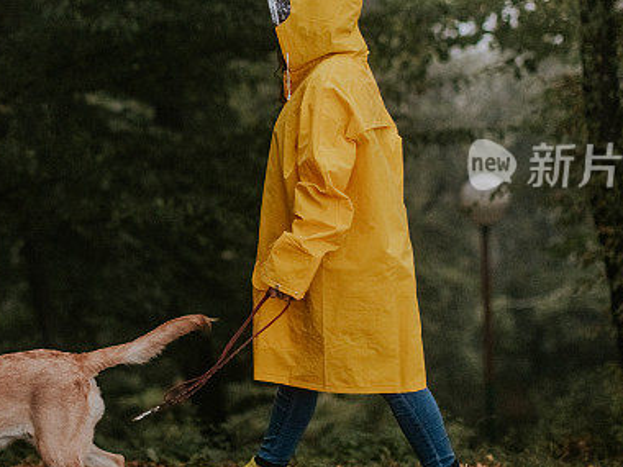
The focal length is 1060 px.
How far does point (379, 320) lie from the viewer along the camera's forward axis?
4.37 m

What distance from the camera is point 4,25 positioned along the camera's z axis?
9.64m

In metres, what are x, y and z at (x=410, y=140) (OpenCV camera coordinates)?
(1.07, -1.02, 11.70)

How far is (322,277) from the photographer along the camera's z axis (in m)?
4.40

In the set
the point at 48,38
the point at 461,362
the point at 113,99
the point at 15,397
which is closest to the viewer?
the point at 15,397

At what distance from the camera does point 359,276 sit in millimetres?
4389

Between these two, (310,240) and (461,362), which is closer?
(310,240)

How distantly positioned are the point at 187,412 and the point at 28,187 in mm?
4435

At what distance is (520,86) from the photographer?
823 inches

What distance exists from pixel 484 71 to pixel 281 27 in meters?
5.88

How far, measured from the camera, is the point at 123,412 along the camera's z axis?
14729mm

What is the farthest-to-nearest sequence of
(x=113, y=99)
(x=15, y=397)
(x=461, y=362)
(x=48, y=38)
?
1. (x=461, y=362)
2. (x=113, y=99)
3. (x=48, y=38)
4. (x=15, y=397)

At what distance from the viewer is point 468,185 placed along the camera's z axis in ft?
37.5

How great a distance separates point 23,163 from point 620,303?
5170mm

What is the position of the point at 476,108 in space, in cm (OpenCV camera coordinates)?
(334, -256, 2216)

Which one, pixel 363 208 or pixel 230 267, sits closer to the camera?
pixel 363 208

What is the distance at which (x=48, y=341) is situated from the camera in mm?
12007

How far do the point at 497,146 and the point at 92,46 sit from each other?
4194 mm

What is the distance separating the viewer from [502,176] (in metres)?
10.7

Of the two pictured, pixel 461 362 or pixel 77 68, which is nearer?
pixel 77 68

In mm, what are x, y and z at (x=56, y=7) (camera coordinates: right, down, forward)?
(-2415, -2151, 9794)

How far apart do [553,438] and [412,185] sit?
9883 mm

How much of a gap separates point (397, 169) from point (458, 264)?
53.2 ft
